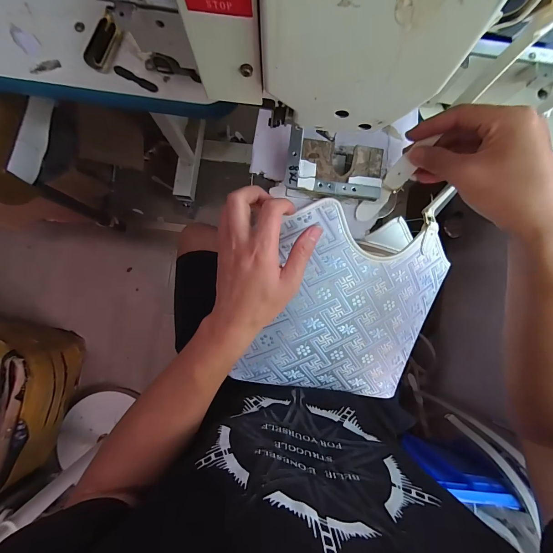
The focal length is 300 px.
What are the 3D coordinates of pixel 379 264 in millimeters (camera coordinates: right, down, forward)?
(128, -14, 370)

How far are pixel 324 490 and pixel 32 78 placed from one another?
68.8 cm

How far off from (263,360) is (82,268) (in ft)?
3.578

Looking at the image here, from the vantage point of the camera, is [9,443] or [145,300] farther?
[145,300]

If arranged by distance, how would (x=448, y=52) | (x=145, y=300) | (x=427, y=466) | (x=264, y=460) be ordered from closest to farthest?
(x=448, y=52), (x=264, y=460), (x=427, y=466), (x=145, y=300)

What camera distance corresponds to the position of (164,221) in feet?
3.794

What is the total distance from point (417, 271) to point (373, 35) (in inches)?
12.21

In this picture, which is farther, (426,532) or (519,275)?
(519,275)

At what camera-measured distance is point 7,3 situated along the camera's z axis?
1.549ft

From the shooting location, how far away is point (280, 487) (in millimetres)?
229

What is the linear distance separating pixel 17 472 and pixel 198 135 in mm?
1192

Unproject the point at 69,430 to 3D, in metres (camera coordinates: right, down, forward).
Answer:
(-0.737, 0.550, 1.066)

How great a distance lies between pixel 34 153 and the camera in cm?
65.5

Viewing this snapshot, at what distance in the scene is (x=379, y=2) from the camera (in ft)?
0.438

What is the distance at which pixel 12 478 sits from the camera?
86.4 centimetres

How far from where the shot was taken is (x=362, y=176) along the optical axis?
32.0 centimetres

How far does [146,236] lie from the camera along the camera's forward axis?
116.5 centimetres

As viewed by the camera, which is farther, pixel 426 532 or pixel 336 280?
pixel 336 280

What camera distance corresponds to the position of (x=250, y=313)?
30.1cm

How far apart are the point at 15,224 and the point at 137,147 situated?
57.2 centimetres

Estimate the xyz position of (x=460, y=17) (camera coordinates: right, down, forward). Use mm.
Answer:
(83, -117, 135)

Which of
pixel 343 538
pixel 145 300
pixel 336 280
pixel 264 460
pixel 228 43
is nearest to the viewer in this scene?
pixel 228 43

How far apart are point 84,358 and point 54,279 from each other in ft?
1.132
